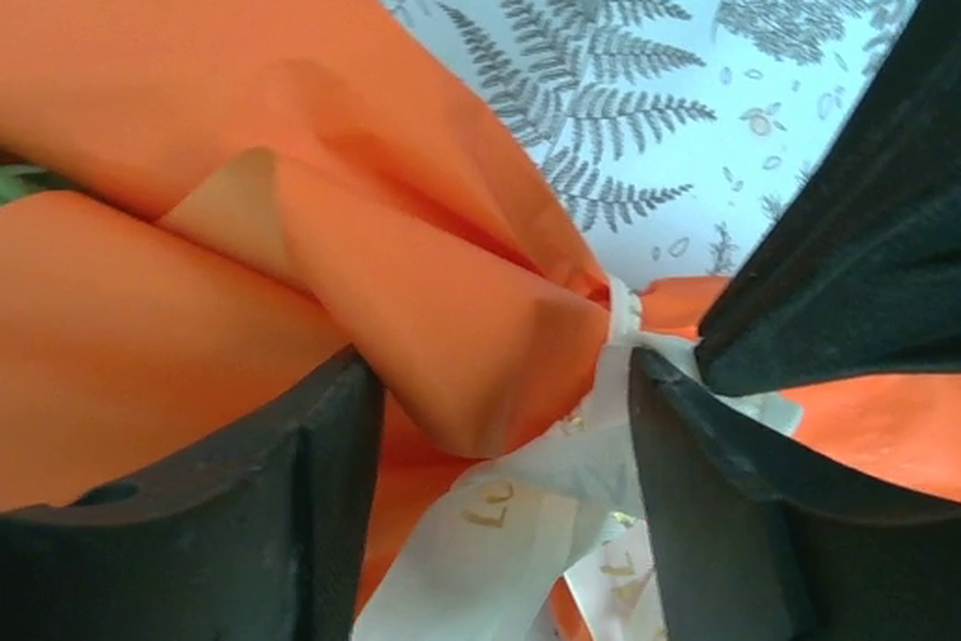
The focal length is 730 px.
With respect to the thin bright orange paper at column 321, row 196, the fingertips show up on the right side of the frame.
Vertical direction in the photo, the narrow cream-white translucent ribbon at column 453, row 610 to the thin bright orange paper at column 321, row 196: up.
